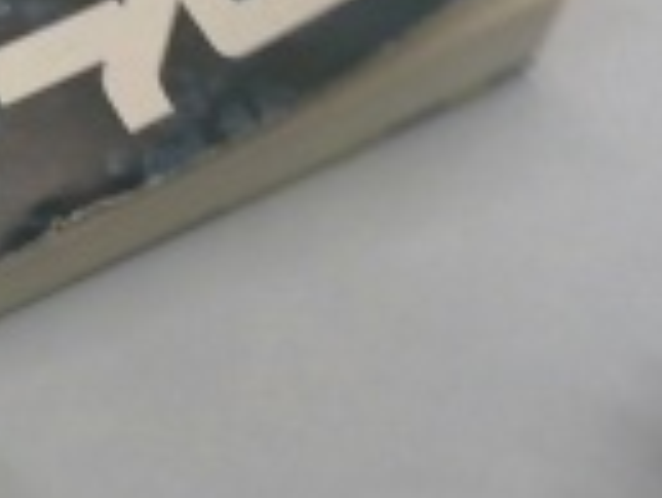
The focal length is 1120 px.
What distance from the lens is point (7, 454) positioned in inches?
4.27

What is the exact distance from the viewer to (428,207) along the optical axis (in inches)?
5.00

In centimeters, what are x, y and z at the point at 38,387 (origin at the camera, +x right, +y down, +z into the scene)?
(-3.0, 1.4, 11.2)

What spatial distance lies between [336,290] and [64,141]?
0.033 metres

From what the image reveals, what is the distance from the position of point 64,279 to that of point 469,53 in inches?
2.03

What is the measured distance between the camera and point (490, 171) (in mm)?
130

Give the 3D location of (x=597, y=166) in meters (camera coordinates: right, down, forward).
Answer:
(0.029, -0.009, 0.132)

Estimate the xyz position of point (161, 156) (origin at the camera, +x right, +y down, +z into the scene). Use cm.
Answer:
(-1.7, -0.9, 11.2)

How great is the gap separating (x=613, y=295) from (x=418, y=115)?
1.14 inches

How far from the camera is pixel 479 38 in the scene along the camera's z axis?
0.127 meters

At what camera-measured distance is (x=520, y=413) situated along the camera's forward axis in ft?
0.387

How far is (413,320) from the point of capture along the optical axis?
121 millimetres

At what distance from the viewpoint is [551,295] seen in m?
0.125

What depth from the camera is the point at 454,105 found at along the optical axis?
0.133m

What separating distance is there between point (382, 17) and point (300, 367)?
1.50 inches

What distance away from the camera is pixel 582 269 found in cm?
12.6
